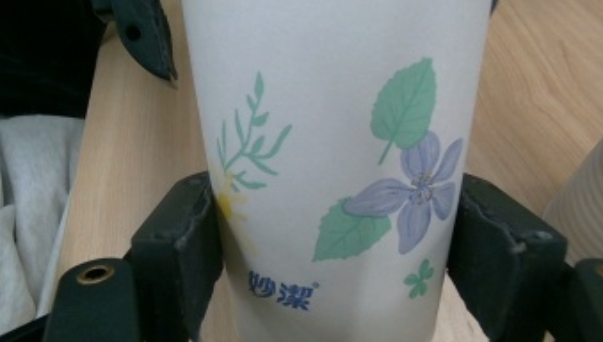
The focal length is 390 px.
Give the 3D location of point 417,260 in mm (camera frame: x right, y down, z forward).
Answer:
(23, 18, 78)

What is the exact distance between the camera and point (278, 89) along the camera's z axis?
2.50 inches

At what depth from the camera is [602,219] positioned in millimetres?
158

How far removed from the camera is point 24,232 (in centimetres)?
23.7

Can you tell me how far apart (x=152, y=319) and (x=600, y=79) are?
304 mm

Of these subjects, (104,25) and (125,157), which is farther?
(104,25)

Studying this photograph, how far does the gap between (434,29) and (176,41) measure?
0.309m

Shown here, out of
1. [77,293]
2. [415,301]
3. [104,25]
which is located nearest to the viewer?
[77,293]

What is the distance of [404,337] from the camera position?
85 mm

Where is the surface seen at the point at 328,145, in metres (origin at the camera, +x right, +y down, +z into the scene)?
(0.004, -0.004, 0.065)

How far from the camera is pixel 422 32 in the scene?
0.199 feet

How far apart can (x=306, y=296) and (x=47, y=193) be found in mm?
258

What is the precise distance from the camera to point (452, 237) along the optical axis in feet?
0.295

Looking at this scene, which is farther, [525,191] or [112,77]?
[112,77]

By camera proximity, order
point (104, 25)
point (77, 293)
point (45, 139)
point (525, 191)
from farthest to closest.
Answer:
point (104, 25) → point (45, 139) → point (525, 191) → point (77, 293)

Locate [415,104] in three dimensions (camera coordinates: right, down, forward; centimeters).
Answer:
(1.9, -1.1, 6.5)

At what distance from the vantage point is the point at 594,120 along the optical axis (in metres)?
0.237

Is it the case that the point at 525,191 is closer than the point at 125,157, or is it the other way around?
the point at 525,191

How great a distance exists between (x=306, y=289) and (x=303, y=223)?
0.015 m

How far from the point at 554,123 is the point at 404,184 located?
0.219 metres

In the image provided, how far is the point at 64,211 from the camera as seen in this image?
25.1 cm

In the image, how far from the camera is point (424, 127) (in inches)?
2.63

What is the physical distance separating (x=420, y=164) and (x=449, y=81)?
15 mm
